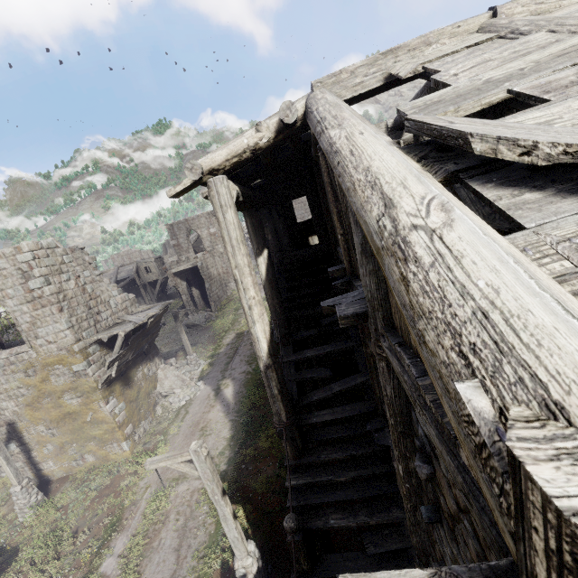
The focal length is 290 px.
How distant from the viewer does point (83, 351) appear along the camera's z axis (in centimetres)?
1374

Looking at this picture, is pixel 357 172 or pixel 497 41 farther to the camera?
pixel 497 41

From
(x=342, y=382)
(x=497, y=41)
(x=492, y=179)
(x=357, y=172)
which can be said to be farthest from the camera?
(x=342, y=382)

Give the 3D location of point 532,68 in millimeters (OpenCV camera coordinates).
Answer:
(2242, -2034, 2662)

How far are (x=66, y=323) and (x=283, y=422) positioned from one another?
12379 mm

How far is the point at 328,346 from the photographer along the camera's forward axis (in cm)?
787

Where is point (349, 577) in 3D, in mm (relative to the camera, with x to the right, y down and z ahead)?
(195, 937, 939)

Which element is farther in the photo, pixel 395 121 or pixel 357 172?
pixel 395 121

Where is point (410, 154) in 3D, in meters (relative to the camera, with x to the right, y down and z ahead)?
(0.89, -0.98, 2.12)

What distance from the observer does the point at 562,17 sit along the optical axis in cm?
310

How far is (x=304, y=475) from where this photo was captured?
244 inches

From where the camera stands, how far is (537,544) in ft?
2.07

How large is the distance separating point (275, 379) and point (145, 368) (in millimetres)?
15102

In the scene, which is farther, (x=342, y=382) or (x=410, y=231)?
(x=342, y=382)

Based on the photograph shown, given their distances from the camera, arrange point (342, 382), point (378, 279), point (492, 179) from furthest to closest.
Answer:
point (342, 382)
point (378, 279)
point (492, 179)

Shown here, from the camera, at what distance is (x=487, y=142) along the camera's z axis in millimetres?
1568

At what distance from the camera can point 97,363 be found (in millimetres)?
14250

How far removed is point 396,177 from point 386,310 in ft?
4.20

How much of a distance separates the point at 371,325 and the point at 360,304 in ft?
1.42

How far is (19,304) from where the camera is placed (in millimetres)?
12945

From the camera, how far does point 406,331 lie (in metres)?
2.23

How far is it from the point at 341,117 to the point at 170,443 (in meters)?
16.5

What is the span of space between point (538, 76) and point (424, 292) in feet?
9.18
